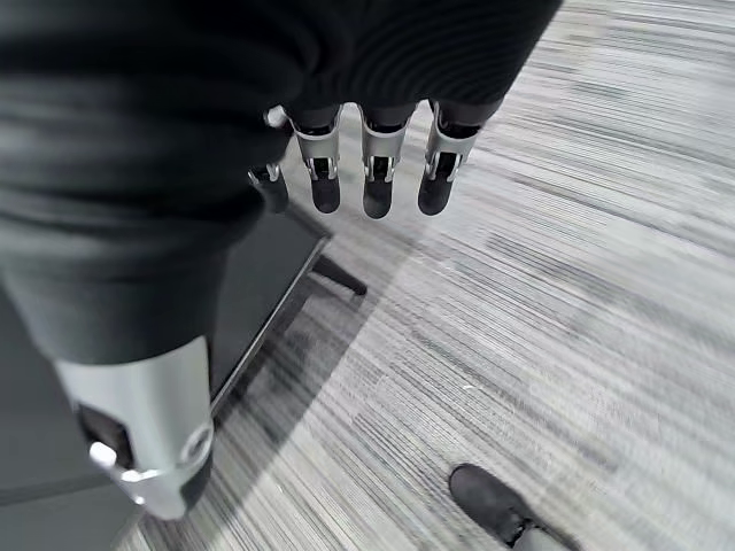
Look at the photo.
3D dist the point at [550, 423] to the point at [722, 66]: 615 mm.
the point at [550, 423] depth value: 516 mm.
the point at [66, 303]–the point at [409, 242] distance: 646 mm.
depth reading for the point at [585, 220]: 574 mm.
